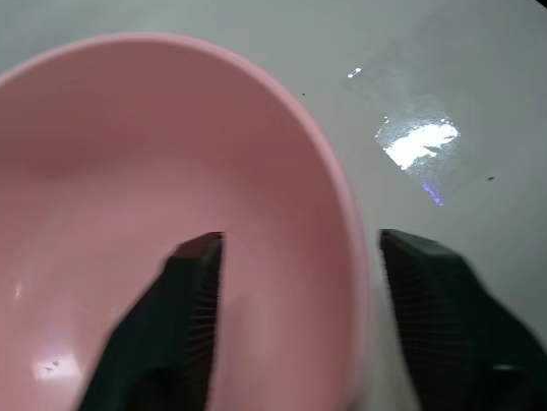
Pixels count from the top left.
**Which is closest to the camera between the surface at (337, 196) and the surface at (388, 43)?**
I'd say the surface at (337, 196).

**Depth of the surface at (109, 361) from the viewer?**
Approximately 6.2 centimeters.

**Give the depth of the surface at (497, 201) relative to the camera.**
It's roughly 13.1 centimeters from the lens.

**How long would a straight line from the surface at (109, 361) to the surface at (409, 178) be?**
Roughly 11.3 centimeters.

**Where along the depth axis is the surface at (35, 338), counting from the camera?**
Maybe 13.9 centimeters.

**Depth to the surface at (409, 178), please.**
That's 14.1 centimeters.

